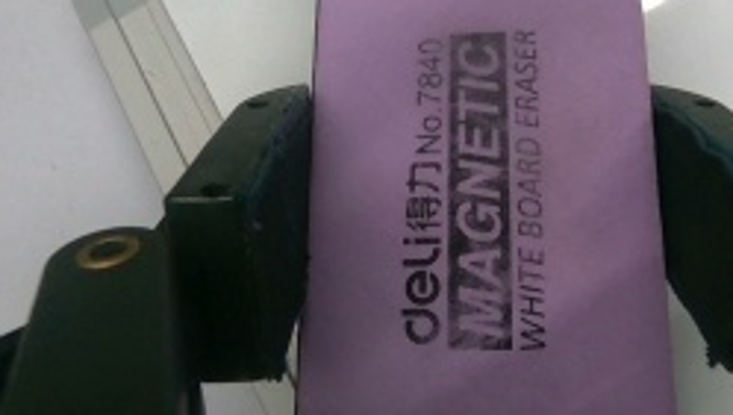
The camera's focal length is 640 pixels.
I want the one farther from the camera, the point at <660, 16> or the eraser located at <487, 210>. The point at <660, 16> is more distant.
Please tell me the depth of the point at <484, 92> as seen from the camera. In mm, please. I'd say 96 mm.
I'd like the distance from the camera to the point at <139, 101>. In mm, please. The depth is 138 mm.
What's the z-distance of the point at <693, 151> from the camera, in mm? That's 80 mm.
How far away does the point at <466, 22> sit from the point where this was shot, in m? Estimated at 0.099 m.
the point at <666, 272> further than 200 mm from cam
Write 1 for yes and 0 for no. 0
